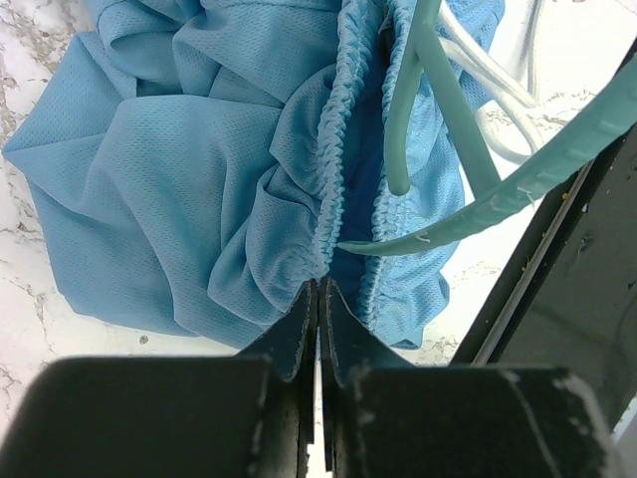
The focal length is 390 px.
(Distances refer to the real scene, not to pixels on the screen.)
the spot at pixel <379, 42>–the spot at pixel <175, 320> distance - 6 inches
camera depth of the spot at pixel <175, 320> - 8 inches
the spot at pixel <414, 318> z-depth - 8 inches
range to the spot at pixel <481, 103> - 8 inches
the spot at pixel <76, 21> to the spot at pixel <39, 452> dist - 9 inches
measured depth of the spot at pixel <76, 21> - 8 inches
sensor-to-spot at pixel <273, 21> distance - 6 inches
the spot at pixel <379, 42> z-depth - 6 inches
